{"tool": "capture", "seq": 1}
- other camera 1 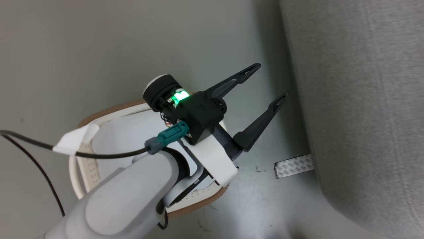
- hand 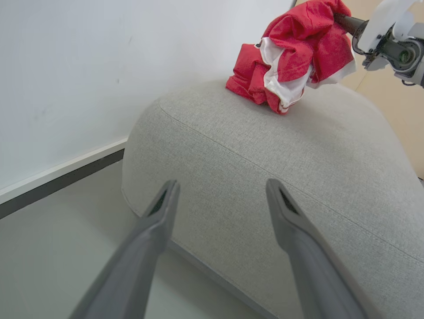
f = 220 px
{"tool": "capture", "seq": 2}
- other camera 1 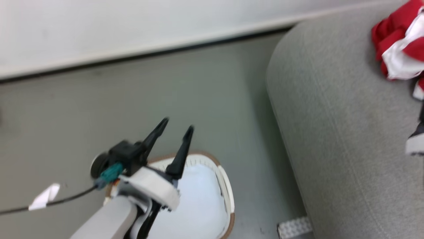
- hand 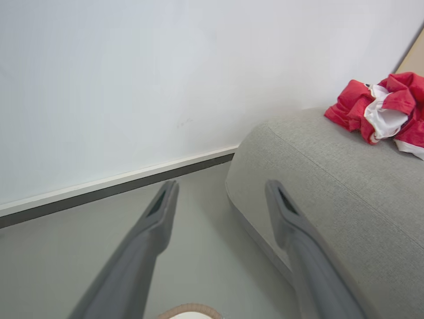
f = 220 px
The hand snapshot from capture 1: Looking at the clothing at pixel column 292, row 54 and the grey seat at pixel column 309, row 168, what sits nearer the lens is the grey seat.
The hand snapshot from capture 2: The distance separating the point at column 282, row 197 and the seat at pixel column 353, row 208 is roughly 13.1 inches.
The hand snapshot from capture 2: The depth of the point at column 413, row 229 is 11.8 inches.
